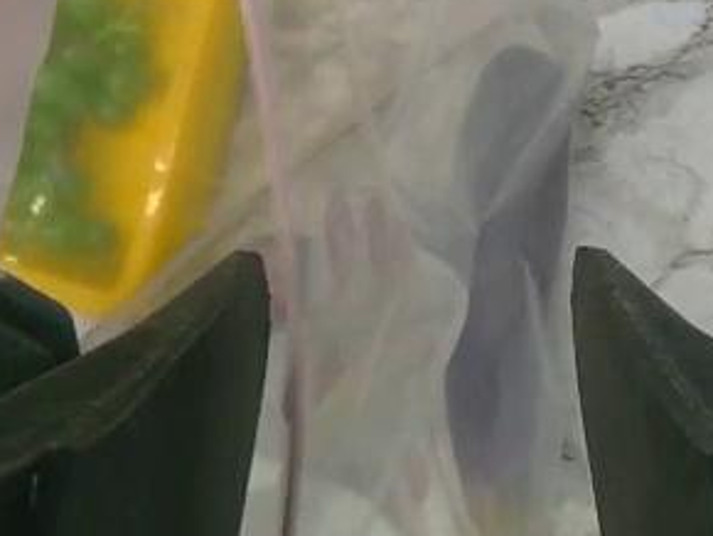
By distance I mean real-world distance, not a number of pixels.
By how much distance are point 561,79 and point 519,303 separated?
0.095 m

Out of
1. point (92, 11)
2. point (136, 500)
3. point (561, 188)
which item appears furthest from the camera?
point (92, 11)

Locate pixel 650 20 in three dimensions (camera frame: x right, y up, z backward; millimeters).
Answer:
(121, 102, -381)

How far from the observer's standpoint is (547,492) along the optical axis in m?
0.402

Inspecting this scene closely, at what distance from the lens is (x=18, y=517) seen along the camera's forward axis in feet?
0.239

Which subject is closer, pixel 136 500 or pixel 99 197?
pixel 136 500

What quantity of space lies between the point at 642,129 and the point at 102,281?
0.830ft

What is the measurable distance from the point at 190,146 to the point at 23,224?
0.097 meters

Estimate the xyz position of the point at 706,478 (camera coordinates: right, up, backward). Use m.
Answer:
(0.027, -0.016, -0.074)

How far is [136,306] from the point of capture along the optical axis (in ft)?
1.356

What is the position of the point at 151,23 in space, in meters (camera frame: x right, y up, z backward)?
(-0.099, 0.118, -0.467)

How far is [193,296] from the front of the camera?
0.424 ft

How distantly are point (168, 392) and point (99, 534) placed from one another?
0.78 inches

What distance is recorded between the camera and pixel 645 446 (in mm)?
98

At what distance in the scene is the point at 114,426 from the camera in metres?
0.090

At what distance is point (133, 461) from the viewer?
9.6cm

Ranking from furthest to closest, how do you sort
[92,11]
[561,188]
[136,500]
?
[92,11] > [561,188] > [136,500]

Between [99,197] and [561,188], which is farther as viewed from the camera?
[99,197]

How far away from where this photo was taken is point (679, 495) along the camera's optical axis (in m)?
0.083

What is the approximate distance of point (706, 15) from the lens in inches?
14.64

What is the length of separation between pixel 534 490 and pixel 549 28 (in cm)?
19.2

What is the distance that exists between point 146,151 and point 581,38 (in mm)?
214

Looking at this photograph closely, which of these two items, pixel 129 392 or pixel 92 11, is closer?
pixel 129 392
